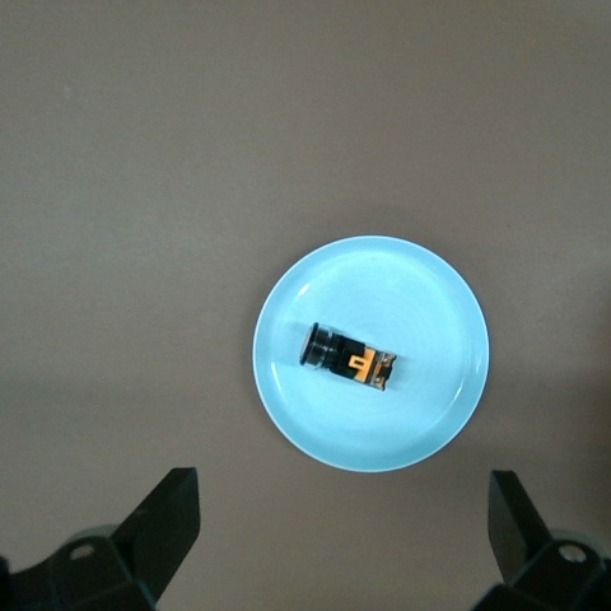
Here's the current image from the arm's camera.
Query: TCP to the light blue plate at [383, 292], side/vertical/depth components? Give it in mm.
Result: 17 mm to the right, then 56 mm up, then 243 mm forward
